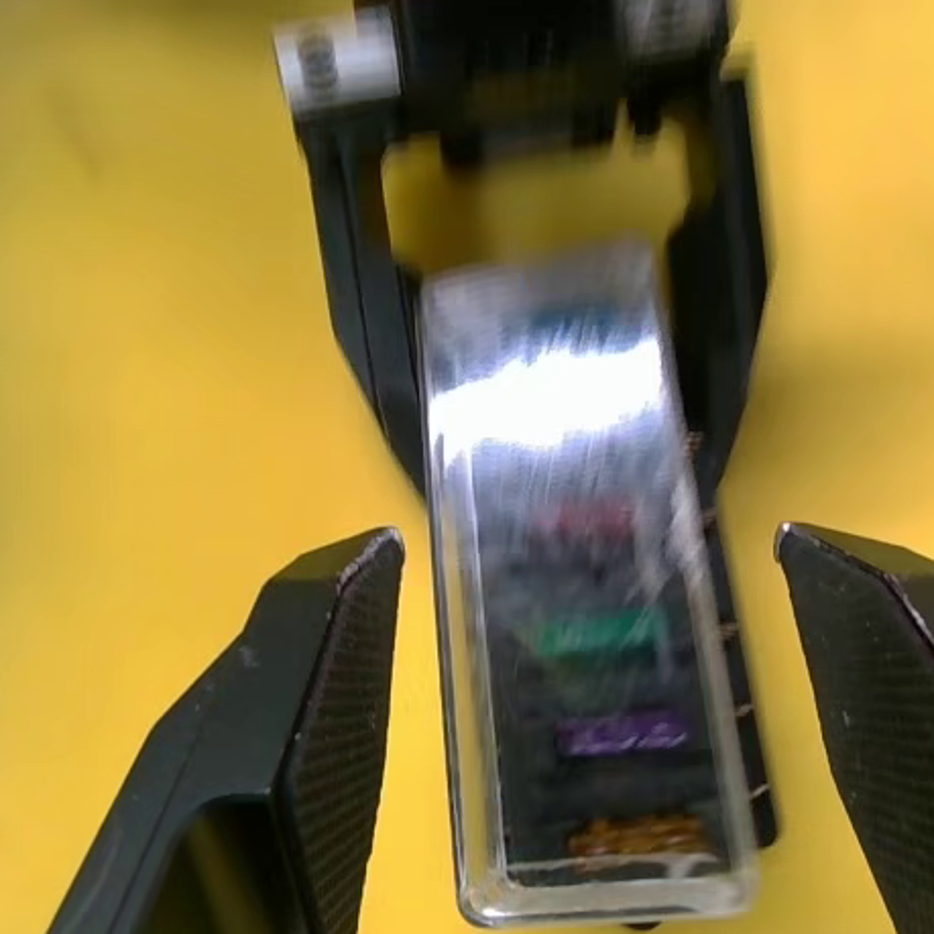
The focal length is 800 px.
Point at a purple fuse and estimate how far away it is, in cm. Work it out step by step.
Position in the image: (658, 731)
Edge pixels: (557, 740), (687, 728)
Size in pixels = √((687 - 557)² + (740 - 728)²) = 131 px
Real size ≈ 1.8 cm
Depth = focal length · real size / size in pixels = 800 · 1.8 / 131 = 11.0 cm
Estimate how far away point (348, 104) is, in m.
0.14
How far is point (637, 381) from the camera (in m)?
0.12
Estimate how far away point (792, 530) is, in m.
0.11
